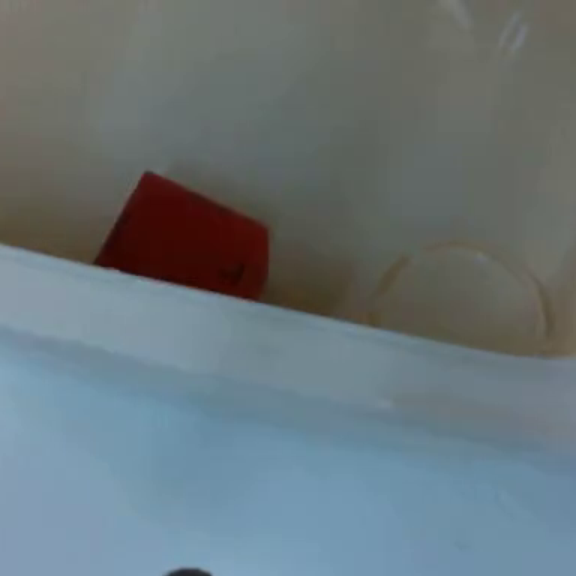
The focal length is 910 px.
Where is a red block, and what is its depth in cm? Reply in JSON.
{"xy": [173, 236], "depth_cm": 31.4}
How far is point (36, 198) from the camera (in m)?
0.377
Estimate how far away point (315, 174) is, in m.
0.380
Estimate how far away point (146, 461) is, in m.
0.351
